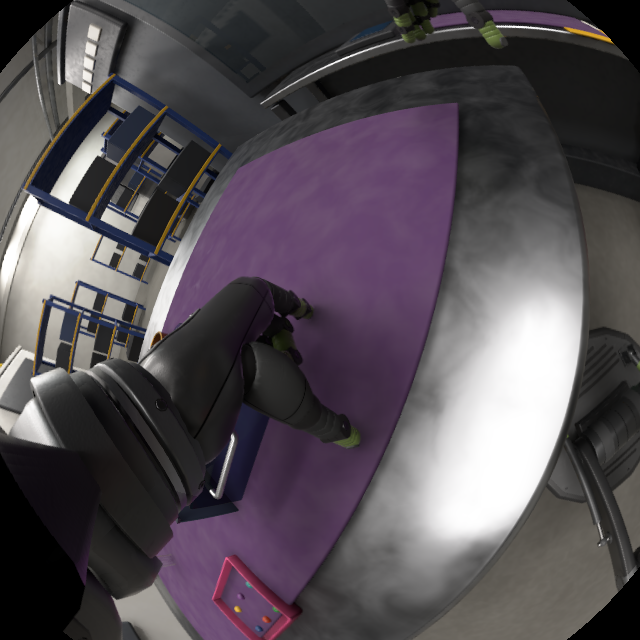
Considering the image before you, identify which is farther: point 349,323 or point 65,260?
point 65,260

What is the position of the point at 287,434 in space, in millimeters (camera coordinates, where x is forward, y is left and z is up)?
(198, 29, -101)

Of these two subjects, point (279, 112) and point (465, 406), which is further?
point (279, 112)

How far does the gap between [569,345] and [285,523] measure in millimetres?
268

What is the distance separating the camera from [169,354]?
0.232 ft

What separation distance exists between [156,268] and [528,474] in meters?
5.603

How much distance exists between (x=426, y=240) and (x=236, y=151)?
0.776 m

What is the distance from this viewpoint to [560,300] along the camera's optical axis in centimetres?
10.9

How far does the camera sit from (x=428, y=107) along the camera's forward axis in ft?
0.703

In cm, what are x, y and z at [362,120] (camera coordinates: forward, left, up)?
(28.2, -6.5, 30.6)

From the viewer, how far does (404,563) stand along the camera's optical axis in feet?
0.359

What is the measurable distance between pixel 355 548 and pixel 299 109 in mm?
1729

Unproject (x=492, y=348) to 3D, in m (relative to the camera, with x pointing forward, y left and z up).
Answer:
(0.134, -0.115, -0.019)

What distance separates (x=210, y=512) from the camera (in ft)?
0.584

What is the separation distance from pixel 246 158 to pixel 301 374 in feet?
2.158

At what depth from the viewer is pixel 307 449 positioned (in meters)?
0.182

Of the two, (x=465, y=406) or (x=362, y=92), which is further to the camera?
(x=362, y=92)

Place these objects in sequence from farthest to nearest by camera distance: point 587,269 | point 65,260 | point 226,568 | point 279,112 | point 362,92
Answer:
point 65,260 > point 279,112 > point 362,92 > point 226,568 > point 587,269

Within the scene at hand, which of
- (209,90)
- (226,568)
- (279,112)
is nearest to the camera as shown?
(226,568)

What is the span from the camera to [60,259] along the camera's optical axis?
3.256 meters

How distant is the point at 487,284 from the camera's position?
0.480 ft

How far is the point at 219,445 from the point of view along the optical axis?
0.239ft

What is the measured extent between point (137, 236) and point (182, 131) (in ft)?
3.491
